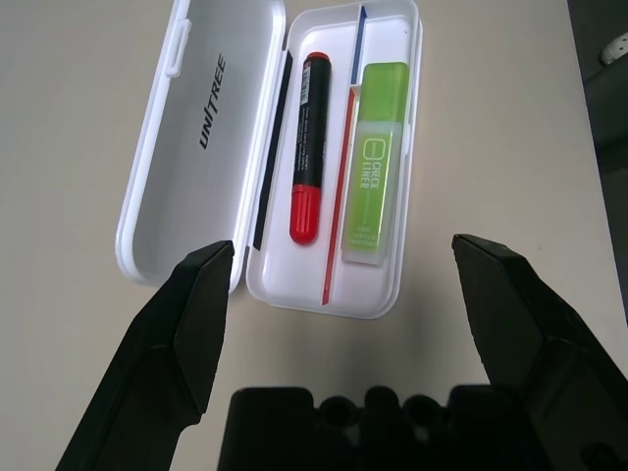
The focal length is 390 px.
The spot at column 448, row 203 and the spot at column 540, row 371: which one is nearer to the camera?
the spot at column 540, row 371
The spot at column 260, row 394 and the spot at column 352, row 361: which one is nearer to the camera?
the spot at column 260, row 394
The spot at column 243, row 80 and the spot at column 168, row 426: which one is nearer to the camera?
the spot at column 168, row 426
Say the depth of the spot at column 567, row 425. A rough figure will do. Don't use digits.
seven centimetres
